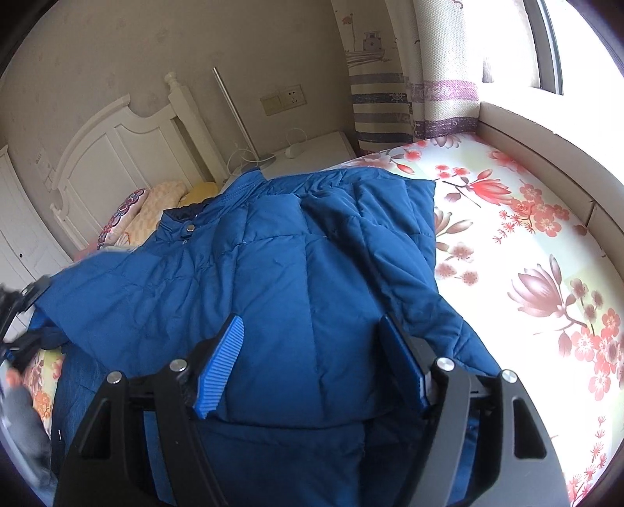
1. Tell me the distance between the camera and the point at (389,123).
About 56.9 cm
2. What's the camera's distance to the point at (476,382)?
About 6.3 cm
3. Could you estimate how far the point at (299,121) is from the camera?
About 87.2 cm
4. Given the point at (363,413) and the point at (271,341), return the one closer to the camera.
The point at (363,413)
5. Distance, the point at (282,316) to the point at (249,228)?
About 9.3 cm
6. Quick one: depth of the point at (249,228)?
About 19.8 cm
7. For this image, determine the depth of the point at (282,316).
About 13.5 cm
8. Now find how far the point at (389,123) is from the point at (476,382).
About 67.4 cm
